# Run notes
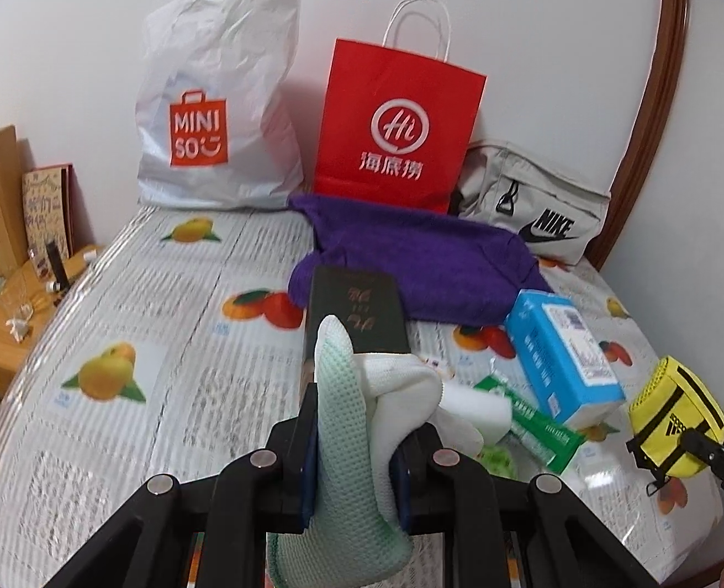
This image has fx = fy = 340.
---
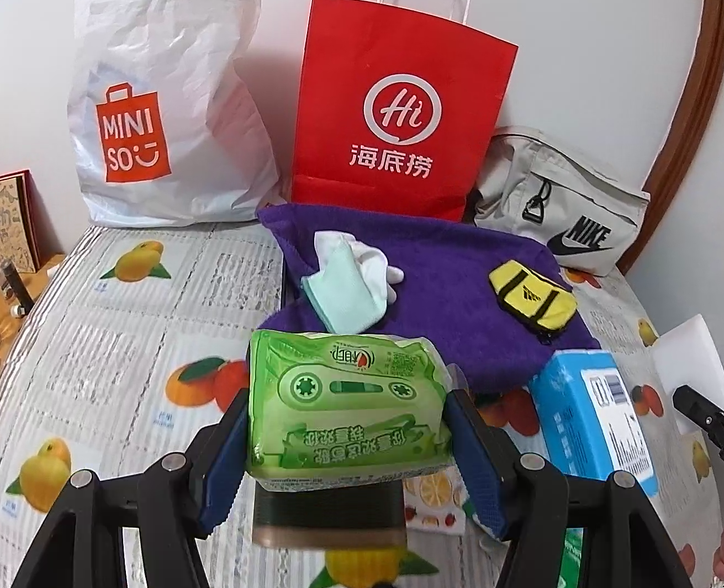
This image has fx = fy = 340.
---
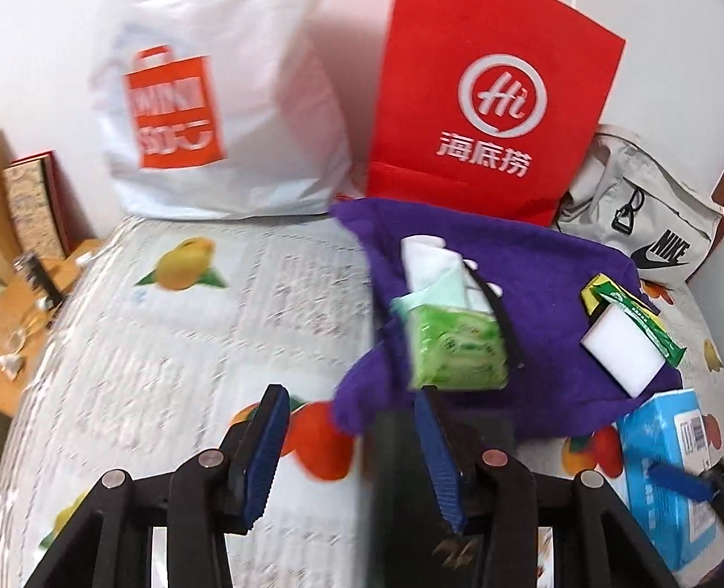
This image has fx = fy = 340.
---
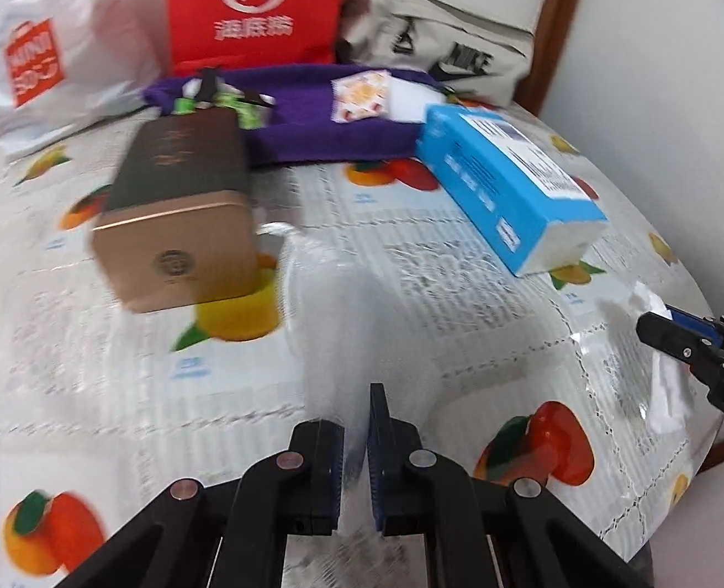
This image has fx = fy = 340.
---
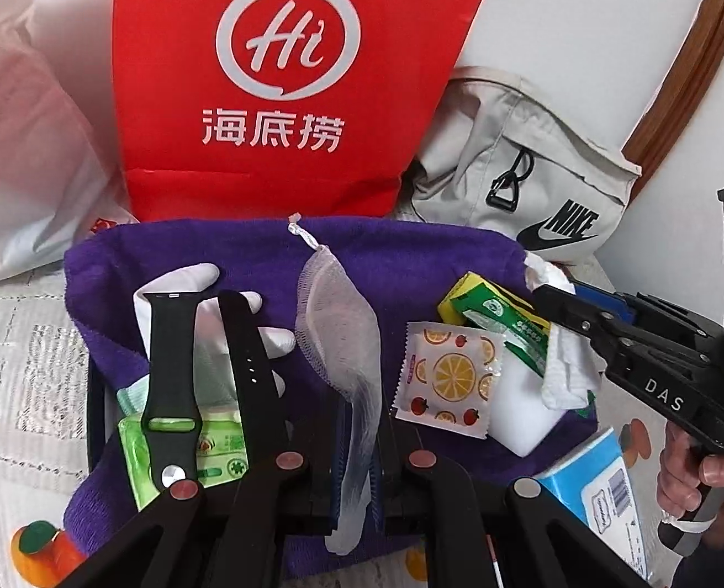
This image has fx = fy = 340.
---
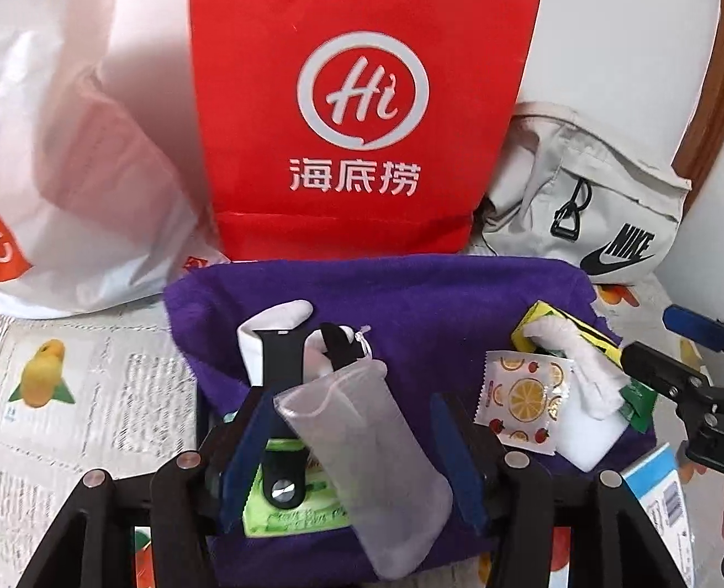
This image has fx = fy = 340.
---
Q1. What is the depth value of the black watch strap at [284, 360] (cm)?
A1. 17.0 cm

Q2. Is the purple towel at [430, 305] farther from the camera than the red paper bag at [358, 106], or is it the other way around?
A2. the purple towel

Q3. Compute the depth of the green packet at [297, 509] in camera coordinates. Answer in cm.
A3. 13.7 cm

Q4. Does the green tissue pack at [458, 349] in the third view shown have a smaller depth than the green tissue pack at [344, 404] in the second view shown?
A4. no

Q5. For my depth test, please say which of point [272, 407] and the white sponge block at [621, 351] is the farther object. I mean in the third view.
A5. the white sponge block at [621, 351]

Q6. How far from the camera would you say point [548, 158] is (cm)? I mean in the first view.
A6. 62.5 cm

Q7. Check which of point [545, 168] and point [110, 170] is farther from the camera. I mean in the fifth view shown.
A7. point [545, 168]

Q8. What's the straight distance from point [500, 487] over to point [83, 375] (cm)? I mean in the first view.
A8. 31.6 cm

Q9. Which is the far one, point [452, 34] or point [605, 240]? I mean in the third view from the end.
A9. point [452, 34]

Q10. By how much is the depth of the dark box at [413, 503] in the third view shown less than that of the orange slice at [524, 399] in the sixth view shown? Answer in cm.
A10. 6.8 cm

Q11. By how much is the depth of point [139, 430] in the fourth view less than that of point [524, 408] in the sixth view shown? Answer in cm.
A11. 7.8 cm

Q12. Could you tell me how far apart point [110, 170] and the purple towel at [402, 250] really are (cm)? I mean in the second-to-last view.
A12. 25.5 cm

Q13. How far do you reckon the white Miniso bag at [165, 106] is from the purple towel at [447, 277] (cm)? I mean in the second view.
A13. 34.4 cm

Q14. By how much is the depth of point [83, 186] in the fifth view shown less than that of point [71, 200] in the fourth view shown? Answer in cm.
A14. 2.9 cm

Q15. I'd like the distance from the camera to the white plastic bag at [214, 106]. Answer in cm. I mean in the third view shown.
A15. 19.8 cm

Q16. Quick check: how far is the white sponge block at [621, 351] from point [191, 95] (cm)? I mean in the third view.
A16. 40.3 cm

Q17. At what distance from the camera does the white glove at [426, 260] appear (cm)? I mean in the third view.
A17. 25.1 cm

